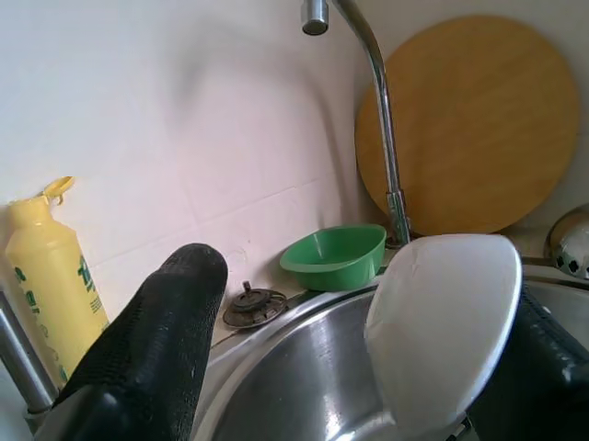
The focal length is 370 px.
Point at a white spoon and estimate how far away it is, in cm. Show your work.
Pixel: (440, 319)
Edges: (369, 312), (501, 352)
Size in the image = √((501 - 369)² + (352 - 312)²) = 138 px
Real size ≈ 2.7 cm
Depth = focal length × real size / size in the image = 370 × 2.7 / 138 = 7.2 cm
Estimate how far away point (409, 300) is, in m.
0.074
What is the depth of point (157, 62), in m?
0.376
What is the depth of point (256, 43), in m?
0.453
